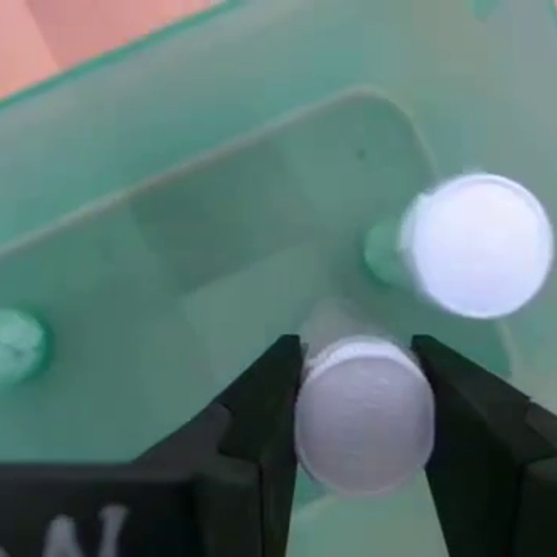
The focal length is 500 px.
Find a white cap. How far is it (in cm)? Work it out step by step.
Location: (477, 245)
Endpoints: (448, 181), (513, 311)
Span in the image = √((513 − 448)² + (311 − 181)²) = 145 px
Physical span ≈ 2.7 cm
Distance = focal length × physical span / span in the image = 500 × 2.7 / 145 = 9.3 cm
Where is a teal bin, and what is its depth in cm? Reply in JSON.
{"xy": [147, 203], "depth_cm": 15.0}
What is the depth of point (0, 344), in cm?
14.1
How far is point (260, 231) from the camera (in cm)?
15.3
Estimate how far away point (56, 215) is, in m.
0.148
